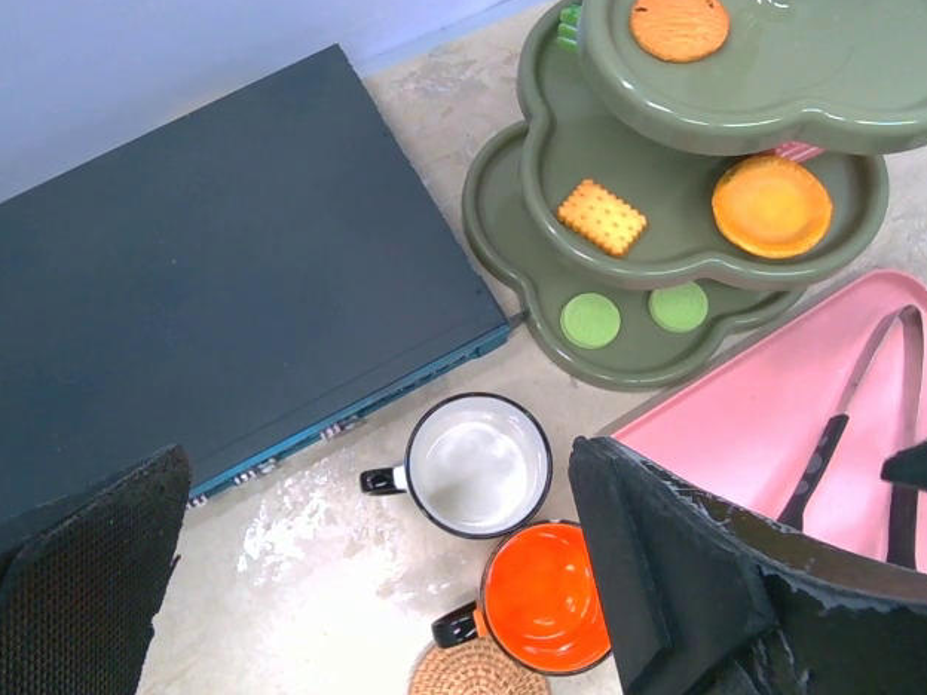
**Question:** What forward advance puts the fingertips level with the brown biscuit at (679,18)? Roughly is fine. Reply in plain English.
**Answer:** Roughly 218 millimetres ahead of the tips.

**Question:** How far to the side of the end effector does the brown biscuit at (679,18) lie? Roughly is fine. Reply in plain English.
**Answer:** 123 millimetres to the right, approximately.

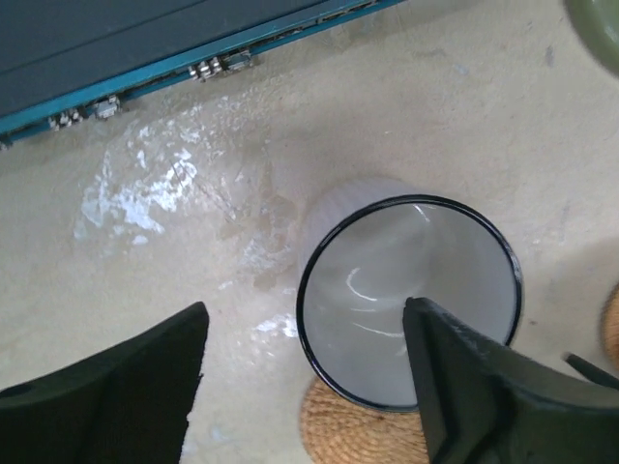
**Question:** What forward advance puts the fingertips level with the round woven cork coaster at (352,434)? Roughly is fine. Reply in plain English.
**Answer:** Roughly 6 millimetres ahead of the tips.

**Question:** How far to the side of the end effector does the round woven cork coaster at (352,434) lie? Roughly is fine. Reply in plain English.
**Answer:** 20 millimetres to the right, approximately.

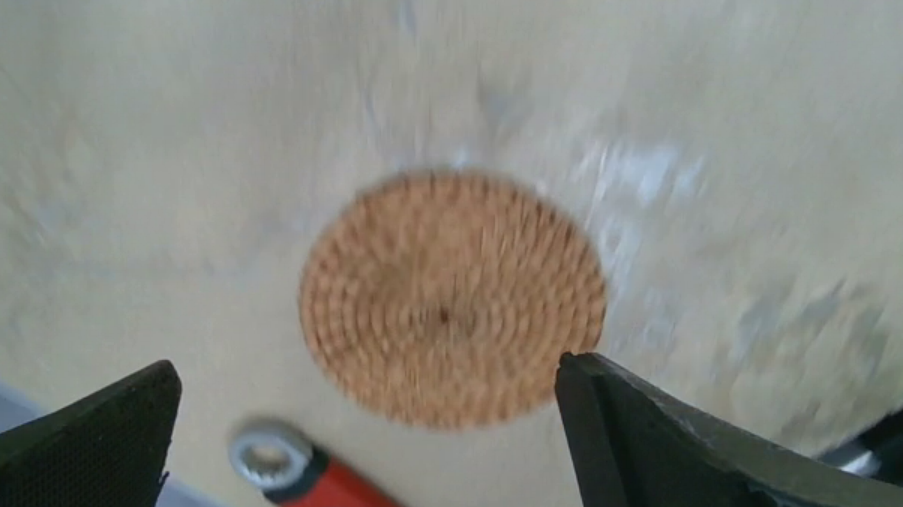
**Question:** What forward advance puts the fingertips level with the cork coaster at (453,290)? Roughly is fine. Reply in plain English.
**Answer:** Roughly 64 millimetres ahead of the tips.

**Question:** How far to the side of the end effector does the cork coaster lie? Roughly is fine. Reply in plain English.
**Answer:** 22 millimetres to the right, approximately.

